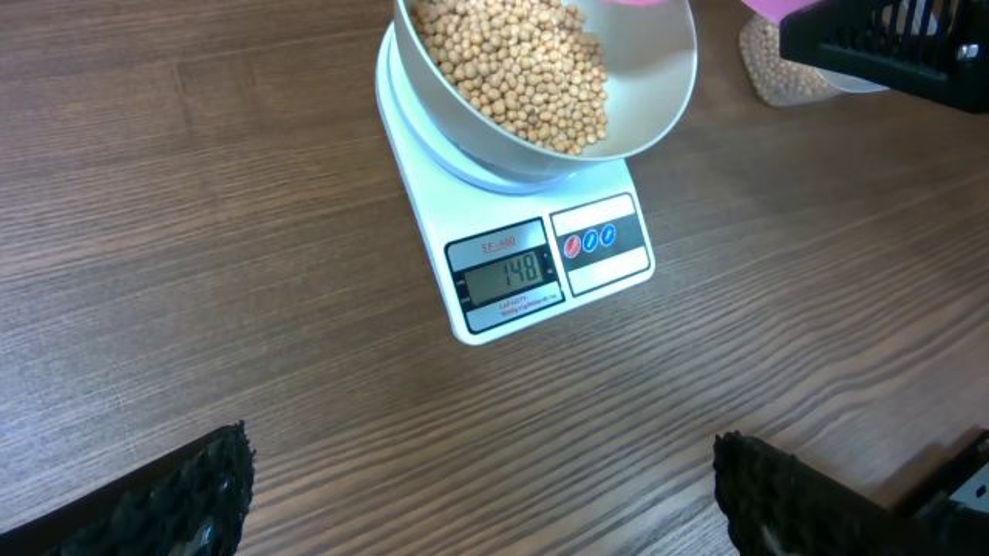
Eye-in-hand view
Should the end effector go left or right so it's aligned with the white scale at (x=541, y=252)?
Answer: right
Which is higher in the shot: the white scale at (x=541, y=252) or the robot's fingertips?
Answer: the white scale at (x=541, y=252)
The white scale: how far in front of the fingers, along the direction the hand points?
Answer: 216 mm
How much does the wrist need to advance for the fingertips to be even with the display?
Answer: 202 mm
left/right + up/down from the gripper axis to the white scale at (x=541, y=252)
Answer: right 28 mm, down 50 mm
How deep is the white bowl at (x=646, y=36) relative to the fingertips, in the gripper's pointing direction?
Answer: 261 mm
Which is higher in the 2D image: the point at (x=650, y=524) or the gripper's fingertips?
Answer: the gripper's fingertips
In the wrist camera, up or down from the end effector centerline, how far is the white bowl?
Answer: up 72 mm
